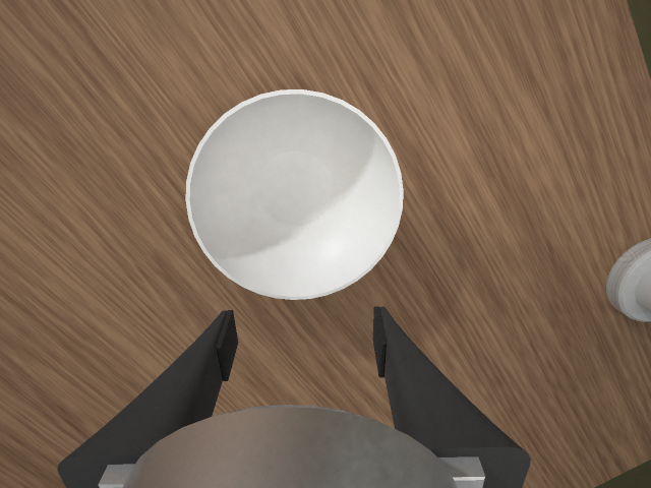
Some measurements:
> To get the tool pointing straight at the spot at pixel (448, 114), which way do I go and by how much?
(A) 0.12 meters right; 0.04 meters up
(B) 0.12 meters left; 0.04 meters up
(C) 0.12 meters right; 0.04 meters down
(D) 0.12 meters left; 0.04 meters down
(A)
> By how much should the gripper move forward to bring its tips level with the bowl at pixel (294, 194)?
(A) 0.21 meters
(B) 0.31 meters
(A)
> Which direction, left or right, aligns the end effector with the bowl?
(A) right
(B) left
(B)
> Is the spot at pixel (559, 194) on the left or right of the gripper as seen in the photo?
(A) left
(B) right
(B)
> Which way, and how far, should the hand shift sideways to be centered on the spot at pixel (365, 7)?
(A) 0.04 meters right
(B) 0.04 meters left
(A)
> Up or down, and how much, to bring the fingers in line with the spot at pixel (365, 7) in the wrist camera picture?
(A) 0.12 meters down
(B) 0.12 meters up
(B)
